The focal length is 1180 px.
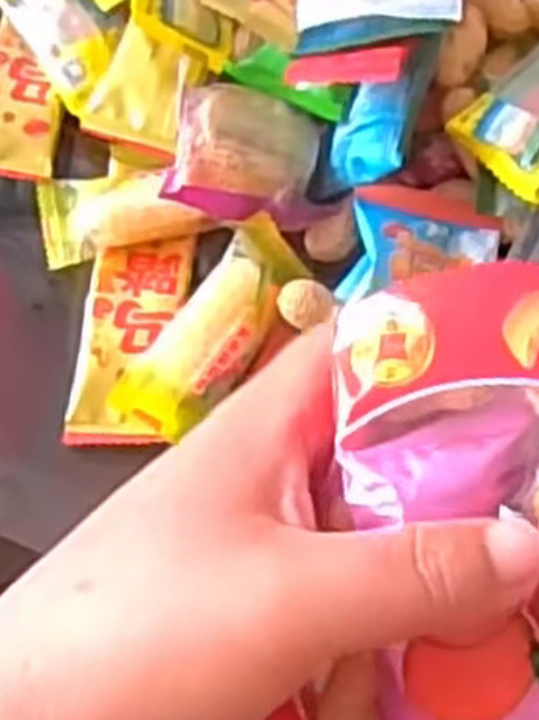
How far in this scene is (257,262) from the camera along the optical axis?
36.4cm

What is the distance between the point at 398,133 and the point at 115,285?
102 mm

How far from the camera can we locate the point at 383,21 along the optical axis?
34.7 cm

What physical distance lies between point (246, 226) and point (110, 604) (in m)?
0.158

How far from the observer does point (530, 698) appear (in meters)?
0.268

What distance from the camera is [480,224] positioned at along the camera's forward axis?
0.370 m

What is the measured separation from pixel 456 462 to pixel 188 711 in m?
0.076

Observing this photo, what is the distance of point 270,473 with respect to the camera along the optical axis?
256mm

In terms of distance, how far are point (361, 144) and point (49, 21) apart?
0.386 ft

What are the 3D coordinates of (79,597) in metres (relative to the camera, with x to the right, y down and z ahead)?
(-0.038, 0.047, 0.242)

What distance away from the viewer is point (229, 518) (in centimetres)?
24.6

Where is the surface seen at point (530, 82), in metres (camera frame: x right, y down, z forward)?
(0.082, -0.088, 0.363)

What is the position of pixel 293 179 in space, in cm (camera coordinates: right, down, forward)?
(0.8, -5.6, 35.9)

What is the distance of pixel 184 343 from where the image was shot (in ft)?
1.168

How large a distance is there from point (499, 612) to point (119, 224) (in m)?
0.186

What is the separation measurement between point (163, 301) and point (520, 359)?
0.505ft

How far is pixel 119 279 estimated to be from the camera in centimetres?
37.7

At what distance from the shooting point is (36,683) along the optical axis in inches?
9.35
